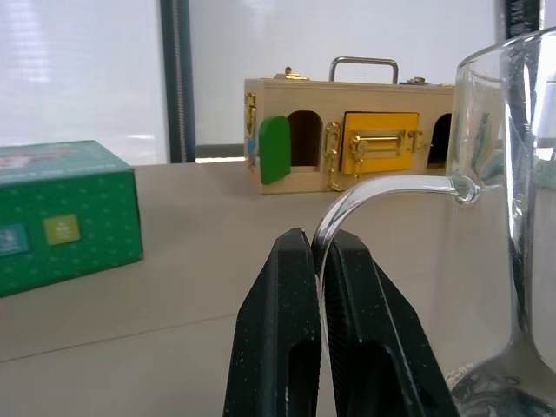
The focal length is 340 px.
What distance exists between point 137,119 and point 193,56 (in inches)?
6.51

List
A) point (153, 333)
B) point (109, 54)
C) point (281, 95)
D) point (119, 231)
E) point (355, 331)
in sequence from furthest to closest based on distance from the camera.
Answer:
1. point (109, 54)
2. point (281, 95)
3. point (119, 231)
4. point (153, 333)
5. point (355, 331)

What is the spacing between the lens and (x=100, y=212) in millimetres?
224

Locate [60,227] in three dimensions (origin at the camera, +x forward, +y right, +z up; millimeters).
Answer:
(212, -136, -11)

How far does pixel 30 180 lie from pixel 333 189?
312 mm

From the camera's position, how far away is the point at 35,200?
20.0 centimetres

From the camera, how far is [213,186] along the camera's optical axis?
16.86 inches

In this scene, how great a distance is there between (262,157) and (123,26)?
434 mm

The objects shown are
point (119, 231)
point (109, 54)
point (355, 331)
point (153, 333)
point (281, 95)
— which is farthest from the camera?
point (109, 54)

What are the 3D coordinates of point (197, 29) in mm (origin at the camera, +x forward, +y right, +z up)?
(653, -156, 349)

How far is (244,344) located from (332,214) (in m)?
0.040

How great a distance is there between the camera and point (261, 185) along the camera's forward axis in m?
0.400

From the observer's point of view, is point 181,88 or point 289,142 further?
point 181,88

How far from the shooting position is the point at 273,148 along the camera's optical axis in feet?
1.197

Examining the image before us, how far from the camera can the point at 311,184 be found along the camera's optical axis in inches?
16.53

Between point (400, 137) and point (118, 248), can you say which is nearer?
point (118, 248)

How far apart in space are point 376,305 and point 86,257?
0.218m

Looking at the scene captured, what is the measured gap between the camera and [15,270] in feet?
0.668

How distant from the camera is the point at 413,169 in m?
0.456

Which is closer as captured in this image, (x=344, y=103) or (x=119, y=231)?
(x=119, y=231)

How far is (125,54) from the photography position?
0.604 m

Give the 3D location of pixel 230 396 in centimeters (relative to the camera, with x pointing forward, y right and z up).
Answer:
(5.5, -0.8, -3.0)

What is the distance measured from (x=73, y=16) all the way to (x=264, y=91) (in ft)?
1.381
